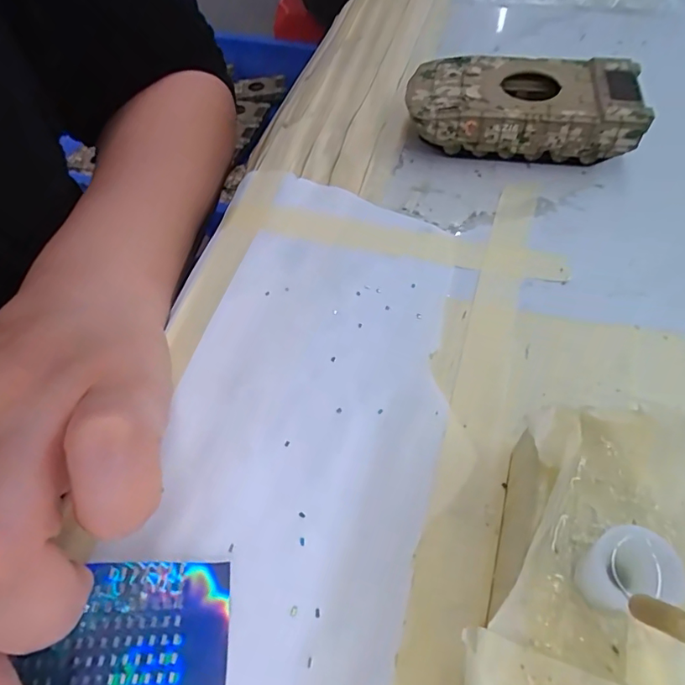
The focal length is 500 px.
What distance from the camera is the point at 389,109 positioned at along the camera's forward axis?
0.797 ft

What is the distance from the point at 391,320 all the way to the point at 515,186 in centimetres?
9.0

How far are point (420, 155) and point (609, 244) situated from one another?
91 millimetres

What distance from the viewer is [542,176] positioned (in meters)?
0.221

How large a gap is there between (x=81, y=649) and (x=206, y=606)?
1.25 inches

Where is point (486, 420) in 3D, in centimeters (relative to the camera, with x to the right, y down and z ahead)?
(4.5, 2.4, 15.5)

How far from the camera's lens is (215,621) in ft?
0.419

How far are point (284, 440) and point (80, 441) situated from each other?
0.068 metres

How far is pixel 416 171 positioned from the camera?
0.226 metres

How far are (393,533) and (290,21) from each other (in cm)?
104.6

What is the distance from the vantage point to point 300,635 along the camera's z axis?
12.5 centimetres

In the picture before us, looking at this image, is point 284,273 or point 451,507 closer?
point 451,507

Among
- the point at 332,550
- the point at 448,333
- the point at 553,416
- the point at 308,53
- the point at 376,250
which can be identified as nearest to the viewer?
the point at 553,416

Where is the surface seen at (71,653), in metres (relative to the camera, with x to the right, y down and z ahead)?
(-0.068, 0.078, 0.124)

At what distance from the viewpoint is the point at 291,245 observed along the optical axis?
7.92 inches

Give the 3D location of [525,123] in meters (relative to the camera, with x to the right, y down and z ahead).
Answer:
(0.077, -0.092, 0.208)

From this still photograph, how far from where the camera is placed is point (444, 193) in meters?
0.219

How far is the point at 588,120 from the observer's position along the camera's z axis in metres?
0.203

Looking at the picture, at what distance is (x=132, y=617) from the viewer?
0.128 meters

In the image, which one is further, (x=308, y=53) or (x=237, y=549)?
(x=308, y=53)

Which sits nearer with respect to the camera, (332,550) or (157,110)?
(332,550)

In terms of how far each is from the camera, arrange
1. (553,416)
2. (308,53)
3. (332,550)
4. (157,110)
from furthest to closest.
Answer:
(308,53)
(157,110)
(332,550)
(553,416)
